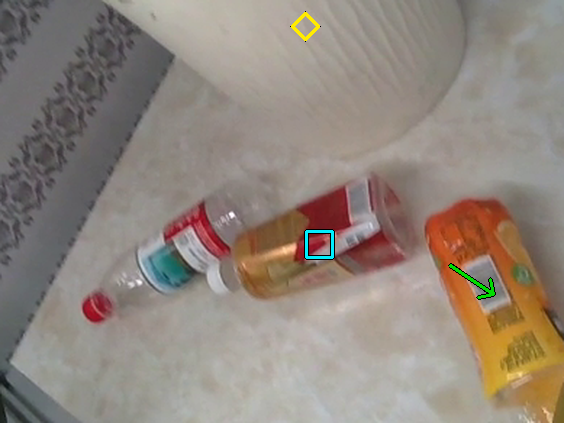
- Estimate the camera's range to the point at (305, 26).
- 0.40 meters
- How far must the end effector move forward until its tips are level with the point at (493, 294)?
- 0.22 meters
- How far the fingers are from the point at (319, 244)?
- 0.35 meters
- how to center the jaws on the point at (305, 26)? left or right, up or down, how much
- Right: 0.02 meters / up: 0.00 meters
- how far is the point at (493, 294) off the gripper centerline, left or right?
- Right: 0.13 meters
